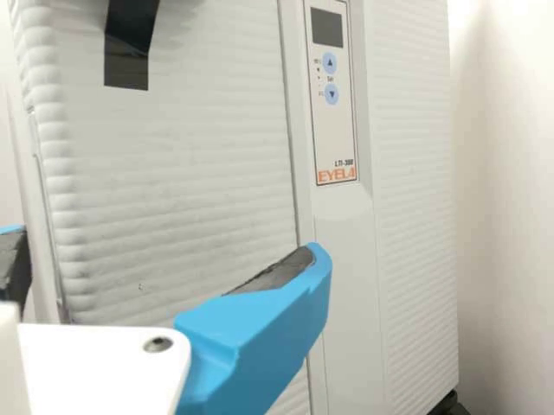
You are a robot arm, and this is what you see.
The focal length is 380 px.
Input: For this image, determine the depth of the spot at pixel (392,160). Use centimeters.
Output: 24.5cm
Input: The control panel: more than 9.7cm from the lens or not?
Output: Yep
